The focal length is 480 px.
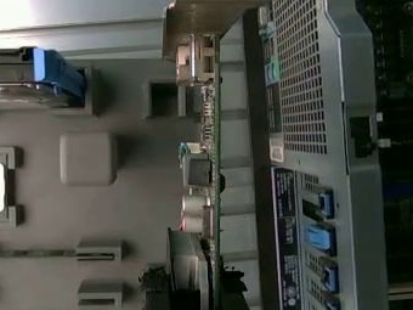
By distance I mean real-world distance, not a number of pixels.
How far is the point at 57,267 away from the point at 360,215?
9.95 inches

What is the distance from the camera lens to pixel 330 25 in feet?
0.798

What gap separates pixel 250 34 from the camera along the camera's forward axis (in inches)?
15.02

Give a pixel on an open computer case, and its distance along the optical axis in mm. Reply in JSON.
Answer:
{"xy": [299, 34], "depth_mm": 296}

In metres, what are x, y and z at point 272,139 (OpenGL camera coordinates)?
(0.051, 0.012, -0.378)

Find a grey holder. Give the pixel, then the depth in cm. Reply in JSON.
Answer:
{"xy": [50, 212], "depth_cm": 38.5}

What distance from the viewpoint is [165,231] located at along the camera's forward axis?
0.396 meters

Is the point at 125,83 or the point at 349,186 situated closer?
the point at 349,186

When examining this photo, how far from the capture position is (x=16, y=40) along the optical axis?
1.255 ft

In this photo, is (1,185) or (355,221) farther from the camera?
(1,185)

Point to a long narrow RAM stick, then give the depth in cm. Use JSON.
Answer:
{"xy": [28, 251], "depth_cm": 37.5}

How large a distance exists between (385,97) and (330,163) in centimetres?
16.3

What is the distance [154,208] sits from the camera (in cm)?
39.5

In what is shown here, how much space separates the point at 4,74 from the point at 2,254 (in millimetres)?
187

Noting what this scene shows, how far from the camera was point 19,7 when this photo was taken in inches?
15.03

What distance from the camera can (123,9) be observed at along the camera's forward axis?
15.33 inches

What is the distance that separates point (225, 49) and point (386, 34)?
12.8 cm

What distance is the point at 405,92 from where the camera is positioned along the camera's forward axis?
0.395 m

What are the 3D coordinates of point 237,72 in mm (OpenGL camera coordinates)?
(25, 68, -400)
